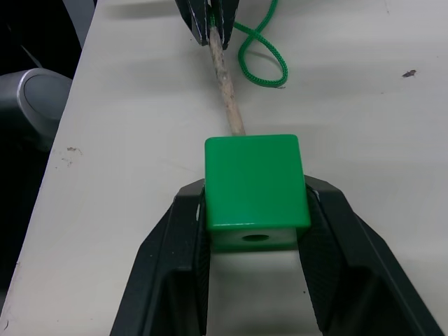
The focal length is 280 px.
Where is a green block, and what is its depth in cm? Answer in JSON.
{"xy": [255, 192], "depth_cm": 7.6}
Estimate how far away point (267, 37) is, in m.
0.14
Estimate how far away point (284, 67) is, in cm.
12.9
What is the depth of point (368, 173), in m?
0.10
